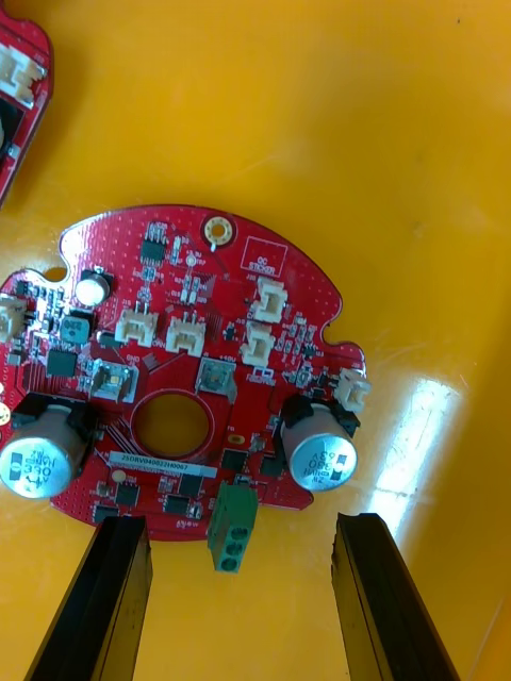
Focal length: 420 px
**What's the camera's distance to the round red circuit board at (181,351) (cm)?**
10.0 cm from the camera.

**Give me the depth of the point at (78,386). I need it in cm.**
About 10.1 cm.

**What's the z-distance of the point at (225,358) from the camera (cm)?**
I'd estimate 10.2 cm.

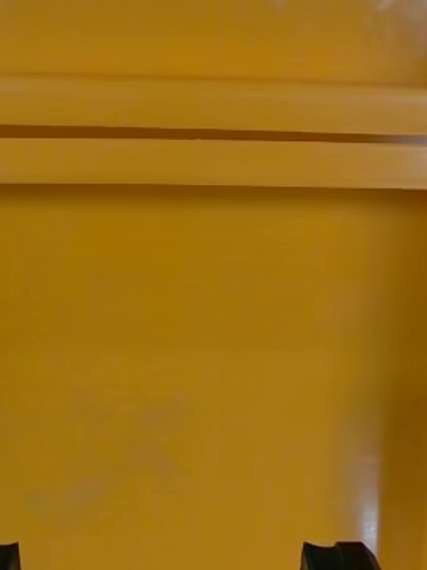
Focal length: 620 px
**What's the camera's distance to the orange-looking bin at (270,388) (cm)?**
29.8 cm from the camera.

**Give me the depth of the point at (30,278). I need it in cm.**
About 27.3 cm.

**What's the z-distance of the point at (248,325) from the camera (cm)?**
I'd estimate 28.9 cm.

